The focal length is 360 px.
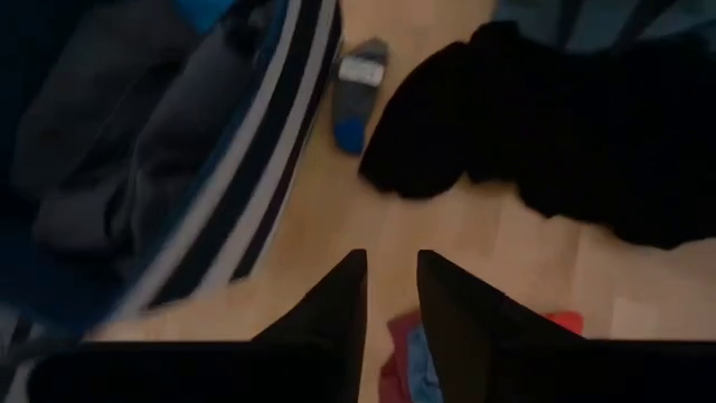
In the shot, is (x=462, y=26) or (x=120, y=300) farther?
(x=462, y=26)

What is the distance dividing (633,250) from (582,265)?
5.5cm

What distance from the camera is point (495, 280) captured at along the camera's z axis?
1.306 feet

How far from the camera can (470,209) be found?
0.416 metres

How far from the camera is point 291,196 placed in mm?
452

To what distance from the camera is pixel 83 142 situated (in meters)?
0.336

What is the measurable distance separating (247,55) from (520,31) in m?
0.305

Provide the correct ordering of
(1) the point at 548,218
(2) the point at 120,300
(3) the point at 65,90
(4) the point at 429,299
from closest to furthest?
(4) the point at 429,299 → (2) the point at 120,300 → (3) the point at 65,90 → (1) the point at 548,218

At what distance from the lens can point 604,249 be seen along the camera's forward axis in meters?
0.387

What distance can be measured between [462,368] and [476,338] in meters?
0.011

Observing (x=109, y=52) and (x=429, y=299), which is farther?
(x=109, y=52)

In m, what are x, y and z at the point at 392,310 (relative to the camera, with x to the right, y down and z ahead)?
(0.035, 0.118, 0.409)

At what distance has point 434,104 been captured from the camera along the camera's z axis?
1.348 ft

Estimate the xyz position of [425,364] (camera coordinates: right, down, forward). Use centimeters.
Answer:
(6.5, 16.0, 36.4)

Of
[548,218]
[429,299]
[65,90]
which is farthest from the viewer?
[548,218]

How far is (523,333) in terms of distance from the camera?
0.198 ft

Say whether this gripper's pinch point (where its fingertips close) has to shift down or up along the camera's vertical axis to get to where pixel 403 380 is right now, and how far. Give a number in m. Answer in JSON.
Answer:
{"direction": "down", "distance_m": 0.161}

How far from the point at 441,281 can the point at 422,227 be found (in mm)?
341

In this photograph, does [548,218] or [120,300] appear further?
[548,218]

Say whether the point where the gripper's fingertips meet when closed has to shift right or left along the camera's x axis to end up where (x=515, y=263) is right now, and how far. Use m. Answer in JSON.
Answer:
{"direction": "right", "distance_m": 0.160}

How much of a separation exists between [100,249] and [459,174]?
34.8 centimetres

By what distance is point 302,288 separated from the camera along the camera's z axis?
16.87 inches

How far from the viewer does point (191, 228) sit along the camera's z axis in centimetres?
23.8

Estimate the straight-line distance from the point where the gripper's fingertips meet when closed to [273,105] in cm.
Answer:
21.0

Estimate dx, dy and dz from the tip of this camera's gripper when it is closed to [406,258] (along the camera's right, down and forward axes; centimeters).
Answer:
(4.3, 4.1, 30.7)

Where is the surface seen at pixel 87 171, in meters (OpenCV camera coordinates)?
(-0.254, -0.032, 0.334)

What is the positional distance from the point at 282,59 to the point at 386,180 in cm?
18.6
